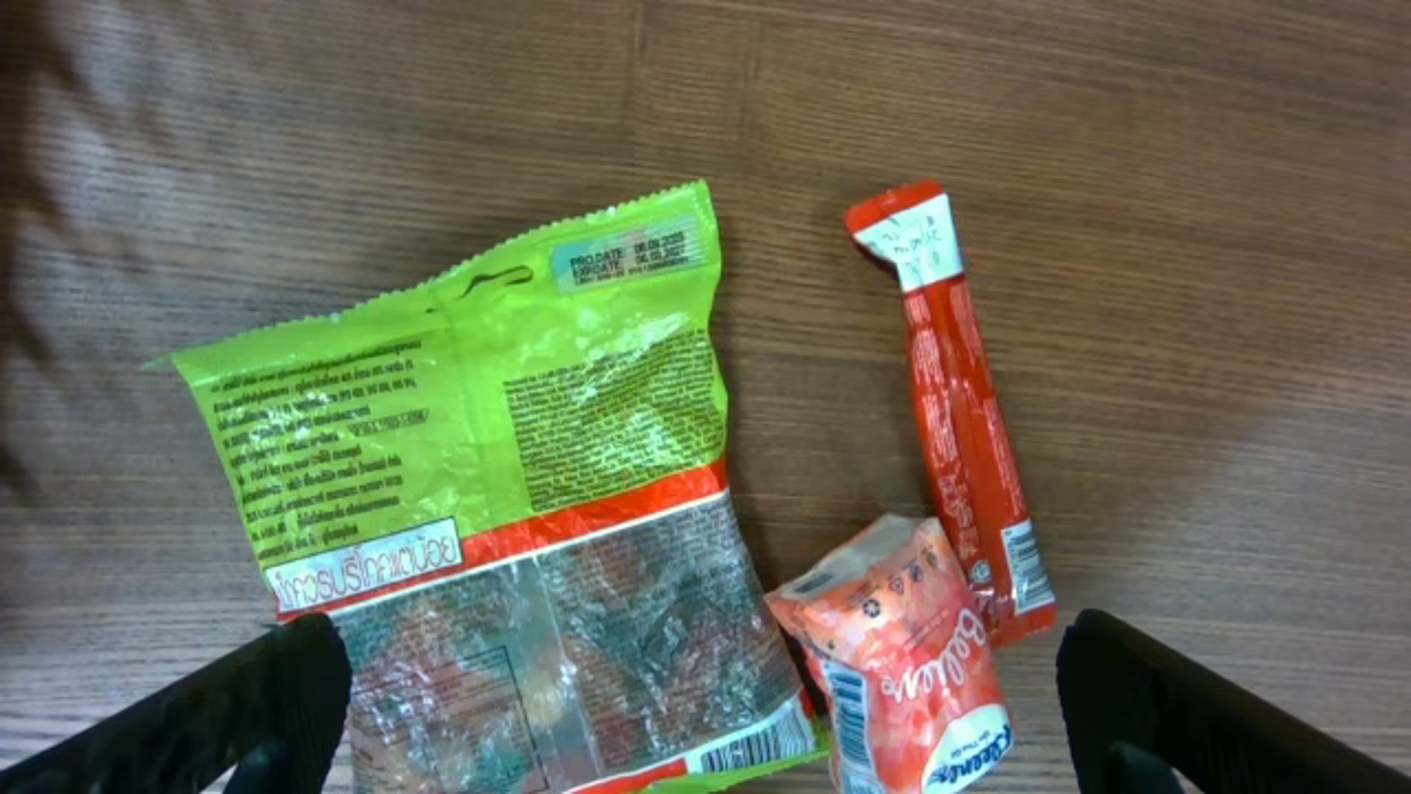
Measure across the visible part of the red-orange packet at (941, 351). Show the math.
Actual span: about 15.2 cm
Endpoints: (890, 190), (1030, 631)
Span in the image = sqrt((1030 - 890)^2 + (631 - 190)^2) = 463 px
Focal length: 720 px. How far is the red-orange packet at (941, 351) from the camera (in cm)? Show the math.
Distance = focal length * actual span / span in the image = 720 * 15.2 / 463 = 23.6 cm
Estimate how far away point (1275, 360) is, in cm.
25.8
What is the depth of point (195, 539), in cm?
19.8
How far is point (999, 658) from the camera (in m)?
0.241
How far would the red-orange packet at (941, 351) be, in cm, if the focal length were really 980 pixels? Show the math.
Distance = focal length * actual span / span in the image = 980 * 15.2 / 463 = 32.2 cm
